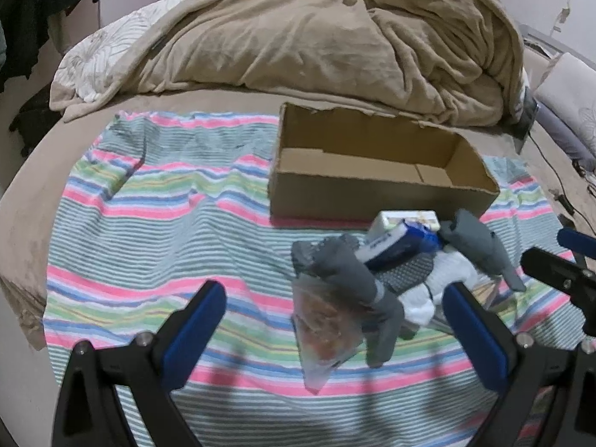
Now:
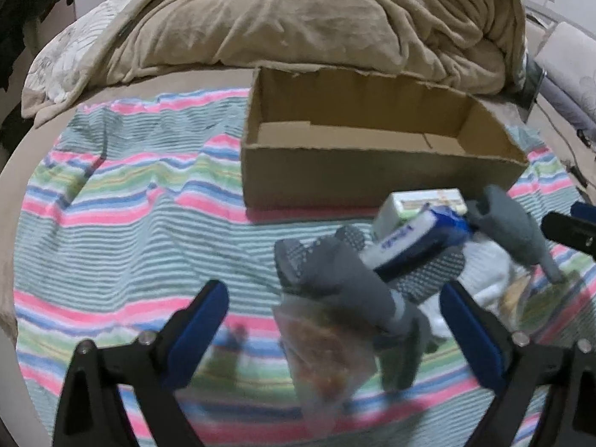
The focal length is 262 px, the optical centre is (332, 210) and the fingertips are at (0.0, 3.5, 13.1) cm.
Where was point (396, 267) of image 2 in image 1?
[380, 263]
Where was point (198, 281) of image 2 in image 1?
[234, 265]
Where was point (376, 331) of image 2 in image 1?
[363, 311]
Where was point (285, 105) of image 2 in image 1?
[303, 135]
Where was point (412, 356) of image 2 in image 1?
[390, 336]
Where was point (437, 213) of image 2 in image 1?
[408, 226]
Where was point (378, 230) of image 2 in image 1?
[369, 238]
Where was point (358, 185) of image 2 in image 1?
[357, 204]
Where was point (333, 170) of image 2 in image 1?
[339, 192]
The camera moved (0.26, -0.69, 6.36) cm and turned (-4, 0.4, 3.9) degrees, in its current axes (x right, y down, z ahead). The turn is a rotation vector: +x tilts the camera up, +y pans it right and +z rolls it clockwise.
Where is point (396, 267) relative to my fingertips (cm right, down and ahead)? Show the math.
Match in image 1: (380, 263)
Lens distortion: small
Corrected for the turn = (380, 263) rotated by (4, -0.4, -3.9) degrees = (380, 241)
Parallax in y = 241 - 267 = -26 px
Pixels from centre = 241 - 210 = 31 px
Depth = (focal length * move down - pixels from centre * move ahead) / parallax = (262 * (-0.69) - 31 * 6.36) / (-26) = (-180.78 - 197.16) / (-26) = -377.94 / (-26) = 14.5 cm
Right of the camera ≈ 3.7 cm
Down from the camera ≈ 3.2 cm
From the fingertips = (right, down, depth) - fingertips = (3.7, 3.2, 14.5) - (0.0, 3.5, 13.1) = (3.7, -0.3, 1.4) cm
Is that point where the fingertips would close? maybe
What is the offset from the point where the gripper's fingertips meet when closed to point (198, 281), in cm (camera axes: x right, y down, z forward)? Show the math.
Match in image 1: (234, 265)
Lens distortion: too large to triangulate
Estimated depth ≈ 14.3 cm
Right of the camera ≈ -8.3 cm
Down from the camera ≈ 4.4 cm
From the fingertips = (right, down, depth) - fingertips = (-8.3, 4.4, 14.3) - (0.0, 3.5, 13.1) = (-8.3, 0.9, 1.2) cm
Is that point where the fingertips would close? no
